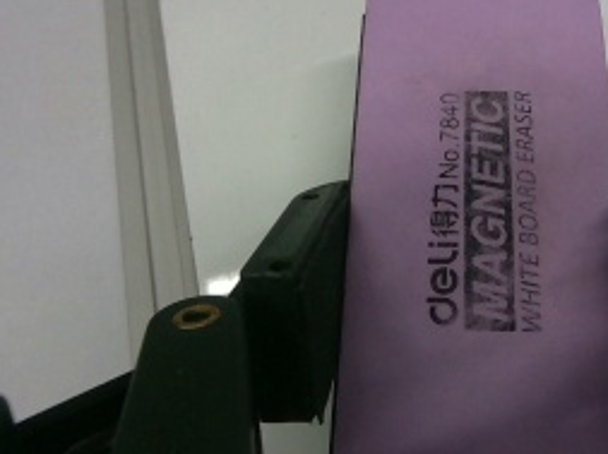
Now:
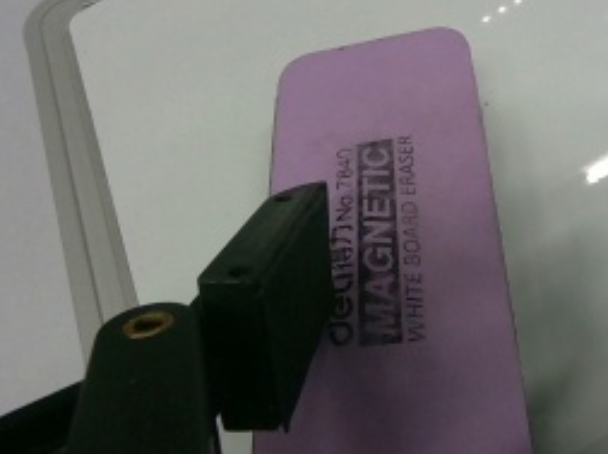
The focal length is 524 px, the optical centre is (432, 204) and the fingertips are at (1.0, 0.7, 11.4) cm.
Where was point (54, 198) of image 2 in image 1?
[108, 83]
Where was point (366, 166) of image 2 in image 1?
[476, 119]
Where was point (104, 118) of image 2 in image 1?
[172, 6]
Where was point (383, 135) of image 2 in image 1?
[496, 86]
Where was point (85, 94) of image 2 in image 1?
out of view
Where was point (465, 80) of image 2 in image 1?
[592, 40]
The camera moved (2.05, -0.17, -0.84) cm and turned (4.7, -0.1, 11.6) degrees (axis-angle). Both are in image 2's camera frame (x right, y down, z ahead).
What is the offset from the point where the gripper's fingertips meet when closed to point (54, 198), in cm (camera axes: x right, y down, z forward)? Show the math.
In image 1: (108, 83)
Lens distortion: small
Corrected for the turn = (108, 83) rotated by (-4.7, 0.1, -11.6) degrees = (99, 194)
Parallax in x = 99 - 54 = 45 px
Pixels from centre = 99 - 432 = -333 px
Depth = (focal length · move right - pixels from centre · move ahead) / parallax = (524 · 2.05 - (-333) · (-0.84)) / 45 = (1074.2 - 279.72) / 45 = 794.48 / 45 = 17.7 cm
Right of the camera ≈ -13.0 cm
Down from the camera ≈ -0.2 cm
Offset = (right, down, depth) - fingertips = (-13.0, -0.2, 17.7) - (1.0, 0.7, 11.4) = (-14.0, -0.9, 6.3) cm
Would closing now pinch that exact spot? no
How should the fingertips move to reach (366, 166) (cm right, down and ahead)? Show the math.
In image 1: (476, 119)
Lens distortion: small
Corrected for the turn = (476, 119) rotated by (-4.7, 0.1, -11.6) degrees = (463, 155)
Parallax in x = 463 - 366 = 97 px
Pixels from centre = 463 - 432 = 31 px
Depth = (focal length · move right - pixels from centre · move ahead) / parallax = (524 · 2.05 - 31 · (-0.84)) / 97 = (1074.2 - (-26.04)) / 97 = 1100.24 / 97 = 11.3 cm
Right of the camera = (x - centre x) · depth / focal length = (366 - 432) · 11.3 / 524 = -1.4 cm
Down from the camera = (y - centre y) · depth / focal length = (166 - 204) · 11.3 / 524 = -0.8 cm
Offset = (right, down, depth) - fingertips = (-1.4, -0.8, 11.3) - (1.0, 0.7, 11.4) = (-2.4, -1.5, -0.1) cm
Would closing now pinch that exact spot? maybe
